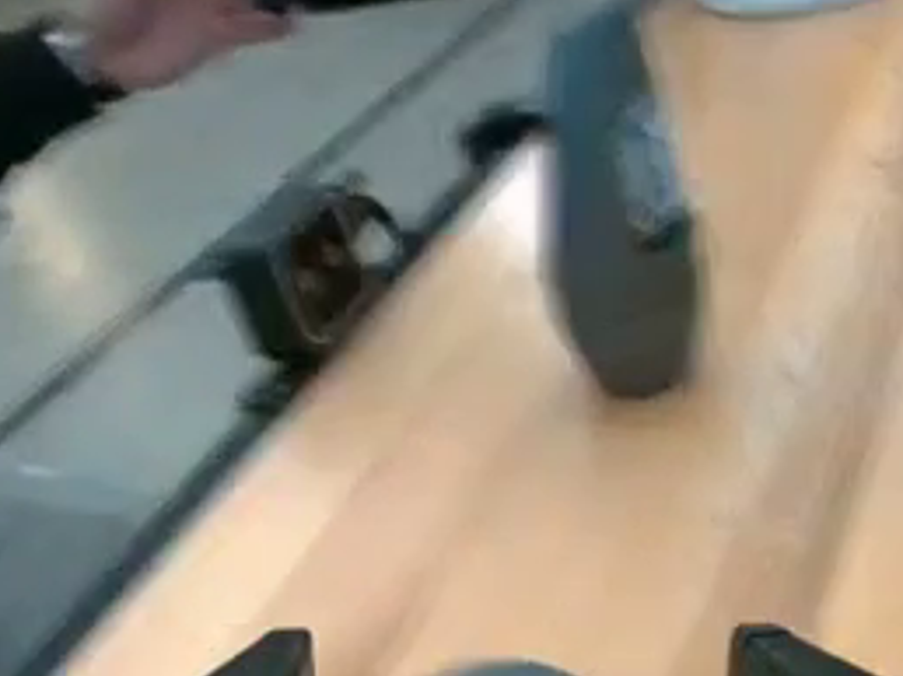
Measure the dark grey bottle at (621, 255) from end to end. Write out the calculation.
Actual size ≈ 10.3 cm
Edge pixels: (583, 24), (645, 397)
Size in pixels = sqrt((645 - 583)^2 + (397 - 24)^2) = 378 px
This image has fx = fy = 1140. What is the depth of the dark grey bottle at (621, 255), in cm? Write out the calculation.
Distance from the camera = focal length * actual size / size in pixels = 1140 * 10.3 / 378 = 31.1 cm
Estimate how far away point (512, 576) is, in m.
0.285
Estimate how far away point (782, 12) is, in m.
0.552
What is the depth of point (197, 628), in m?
0.301
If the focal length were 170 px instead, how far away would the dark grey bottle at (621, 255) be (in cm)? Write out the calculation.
Distance from the camera = focal length * actual size / size in pixels = 170 * 10.3 / 378 = 4.6 cm
